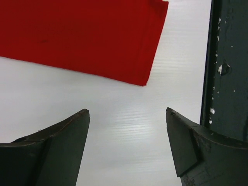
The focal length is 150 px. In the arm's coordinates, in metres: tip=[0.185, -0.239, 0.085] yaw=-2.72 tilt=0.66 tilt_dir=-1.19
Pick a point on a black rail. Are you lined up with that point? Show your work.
Black rail: at (228, 69)
Going straight down, the gripper lands at: (126, 95)
Gap right in the picture ≈ 0.153 m
Gap up in the picture ≈ 0.035 m
Picture right, in the arm's axes = (cos(yaw), sin(yaw)) = (cos(-2.72), sin(-2.72)) = (-0.912, -0.409)
Picture up, in the arm's axes = (-sin(yaw), cos(yaw)) = (0.409, -0.912)
Move = gap right · picture right + gap up · picture up = 0.153 · (-0.912, -0.409) + 0.035 · (0.409, -0.912) = (-0.125, -0.094) m
New position = tip + move = (0.185, -0.239) + (-0.125, -0.094) = (0.060, -0.333) m
Length of the move = √((-0.125)² + (-0.094)²) = 0.156 m
Lined up (within 0.02 m)? 0.156 ≥ 0.02, so no
